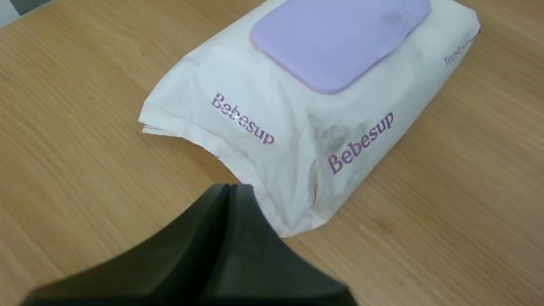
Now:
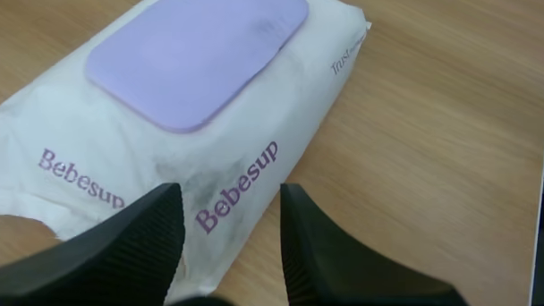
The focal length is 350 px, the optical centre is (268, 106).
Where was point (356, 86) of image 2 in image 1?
[455, 82]
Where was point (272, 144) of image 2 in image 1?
[389, 115]
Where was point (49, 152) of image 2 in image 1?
[220, 95]
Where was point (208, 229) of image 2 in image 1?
[335, 171]
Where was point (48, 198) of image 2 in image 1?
[211, 130]
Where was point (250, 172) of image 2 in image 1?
[370, 133]
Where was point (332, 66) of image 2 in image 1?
[444, 59]
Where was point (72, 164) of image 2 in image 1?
[236, 106]
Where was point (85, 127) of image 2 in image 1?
[250, 80]
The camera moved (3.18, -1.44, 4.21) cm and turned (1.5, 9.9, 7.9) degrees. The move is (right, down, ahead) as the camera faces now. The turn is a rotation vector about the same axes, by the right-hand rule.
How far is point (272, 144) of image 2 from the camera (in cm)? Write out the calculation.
Same point in image 1: (389, 115)
Lens distortion: small
With the camera's turn undone = (389, 115) rotated by (-1.5, -9.9, -7.9) degrees = (325, 112)
Shift in x = 325 − 272 = 53 px
Pixels from centre = 325 − 268 = 57 px
Depth = (focal length × move right − pixels from centre × move ahead) ÷ shift = (350 × 3.18 − 57 × 4.21) ÷ 53 = (1113 − 239.97) ÷ 53 = 873.03 ÷ 53 = 16.5 cm
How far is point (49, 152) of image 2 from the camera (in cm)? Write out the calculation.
Same point in image 1: (220, 95)
Lens distortion: small
With the camera's turn undone = (220, 95) rotated by (-1.5, -9.9, -7.9) degrees = (156, 115)
Shift in x = 156 − 49 = 107 px
Pixels from centre = 156 − 268 = -112 px
Depth = (focal length × move right − pixels from centre × move ahead) ÷ shift = (350 × 3.18 − (-112) × 4.21) ÷ 107 = (1113 − (-471.52)) ÷ 107 = 1584.52 ÷ 107 = 14.8 cm
